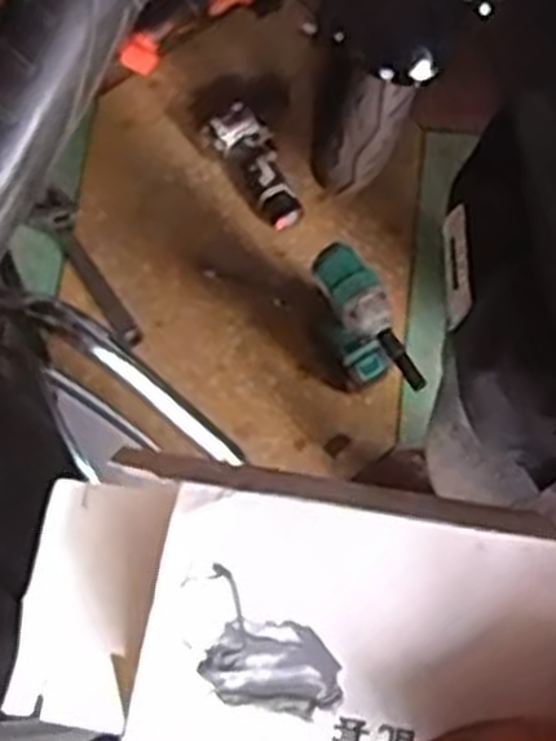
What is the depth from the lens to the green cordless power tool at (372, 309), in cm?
127.2
